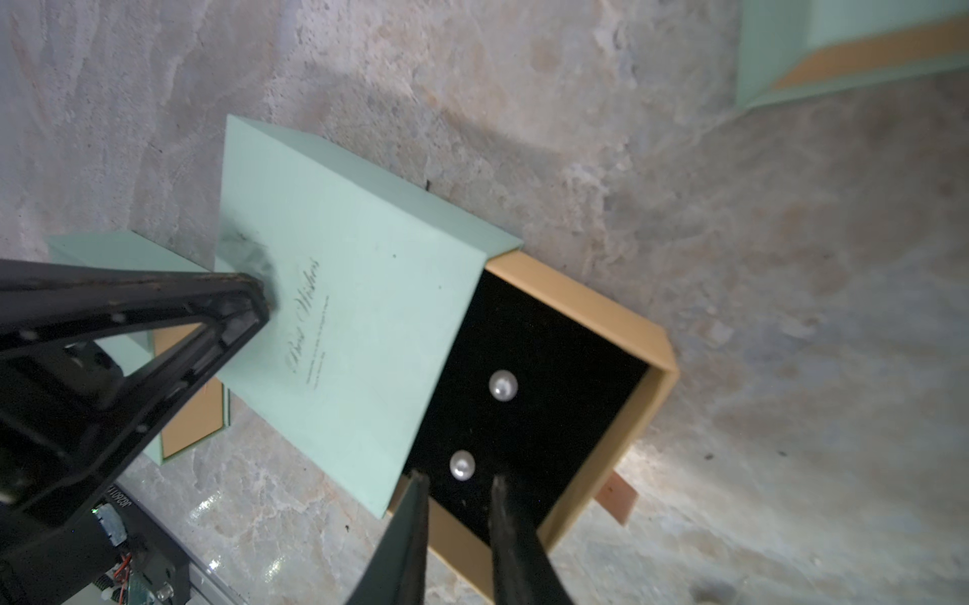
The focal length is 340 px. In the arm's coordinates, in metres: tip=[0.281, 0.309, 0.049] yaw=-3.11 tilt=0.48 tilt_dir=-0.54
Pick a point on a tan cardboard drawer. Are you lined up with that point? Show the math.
Tan cardboard drawer: pixel (602, 449)
Going straight down, the gripper lands at: (480, 471)
Error right in the picture ≈ 0.034 m
Error up in the picture ≈ 0.018 m
Picture right, in the arm's axes = (cos(yaw), sin(yaw)) = (cos(-3.11), sin(-3.11)) = (-1.000, -0.032)
Picture up, in the arm's axes = (-sin(yaw), cos(yaw)) = (0.032, -1.000)
Move = error right · picture right + error up · picture up = 0.034 · (-1.000, -0.032) + 0.018 · (0.032, -1.000) = (-0.033, -0.019) m
Goal = tip + move = (0.281, 0.309) + (-0.033, -0.019) = (0.248, 0.290) m
Distance to move = √((-0.033)² + (-0.019)²) = 0.038 m
Lined up (within 0.02 m)? 0.038 ≥ 0.02, so no
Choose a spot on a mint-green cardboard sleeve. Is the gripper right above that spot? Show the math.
Mint-green cardboard sleeve: pixel (357, 294)
Going straight down, the gripper lands at: (480, 471)
Error right in the picture ≈ -0.035 m
Error up in the picture ≈ 0.050 m
Picture right, in the arm's axes = (cos(yaw), sin(yaw)) = (cos(-3.11), sin(-3.11)) = (-1.000, -0.032)
Picture up, in the arm's axes = (-sin(yaw), cos(yaw)) = (0.032, -1.000)
Move = error right · picture right + error up · picture up = -0.035 · (-1.000, -0.032) + 0.050 · (0.032, -1.000) = (0.037, -0.049) m
Goal = tip + move = (0.281, 0.309) + (0.037, -0.049) = (0.318, 0.260) m
Distance to move = √(0.037² + (-0.049)²) = 0.061 m
Lined up (within 0.02 m)? 0.061 ≥ 0.02, so no
